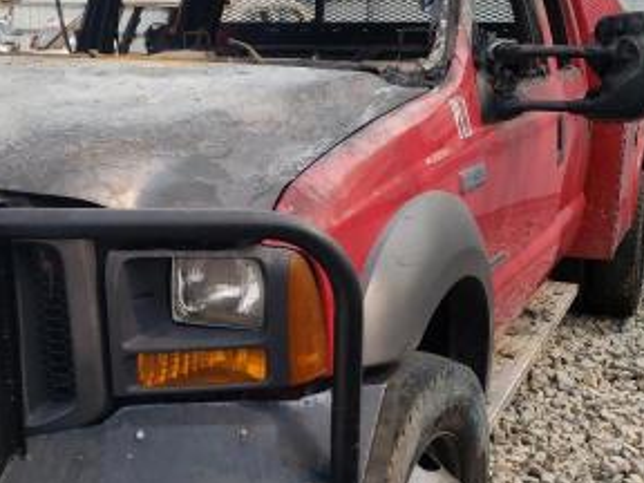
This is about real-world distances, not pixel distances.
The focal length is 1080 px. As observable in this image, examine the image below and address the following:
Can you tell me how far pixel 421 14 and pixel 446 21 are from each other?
0.51 metres

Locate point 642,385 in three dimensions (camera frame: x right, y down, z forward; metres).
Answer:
(1.44, 0.66, 5.15)

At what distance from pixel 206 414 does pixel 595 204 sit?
345 cm

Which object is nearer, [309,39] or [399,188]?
[399,188]

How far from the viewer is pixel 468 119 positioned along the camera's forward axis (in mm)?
3004

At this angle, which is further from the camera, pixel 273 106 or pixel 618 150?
pixel 618 150

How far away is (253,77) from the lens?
107 inches

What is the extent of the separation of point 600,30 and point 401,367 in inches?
51.6

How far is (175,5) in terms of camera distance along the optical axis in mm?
4463

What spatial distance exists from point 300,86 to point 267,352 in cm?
93

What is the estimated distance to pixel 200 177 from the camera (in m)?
2.05

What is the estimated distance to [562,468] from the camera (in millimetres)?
4136

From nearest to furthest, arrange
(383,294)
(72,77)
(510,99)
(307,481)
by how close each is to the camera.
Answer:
(307,481), (383,294), (72,77), (510,99)

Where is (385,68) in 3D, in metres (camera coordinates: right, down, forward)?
(0.16, -0.45, 2.92)

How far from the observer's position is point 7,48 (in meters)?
3.60

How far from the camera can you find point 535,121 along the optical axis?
3748 millimetres

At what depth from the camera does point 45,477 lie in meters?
1.76

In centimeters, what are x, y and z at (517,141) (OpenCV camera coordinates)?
(60, -31, 349)

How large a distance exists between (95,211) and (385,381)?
749 mm

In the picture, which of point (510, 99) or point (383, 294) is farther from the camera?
point (510, 99)

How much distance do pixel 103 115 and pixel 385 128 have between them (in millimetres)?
627

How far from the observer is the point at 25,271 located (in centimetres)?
181

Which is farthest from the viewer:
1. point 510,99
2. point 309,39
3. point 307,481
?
point 309,39
